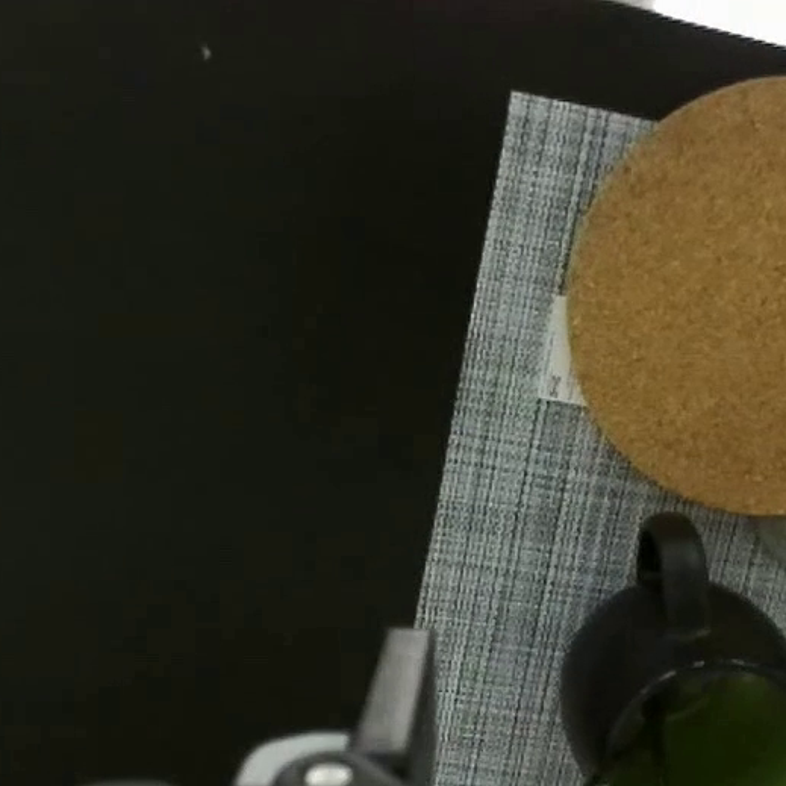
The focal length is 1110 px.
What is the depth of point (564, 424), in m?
0.488
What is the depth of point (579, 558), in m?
0.507
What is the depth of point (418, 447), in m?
0.486
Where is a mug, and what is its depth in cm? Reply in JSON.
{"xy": [682, 685], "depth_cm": 42.2}
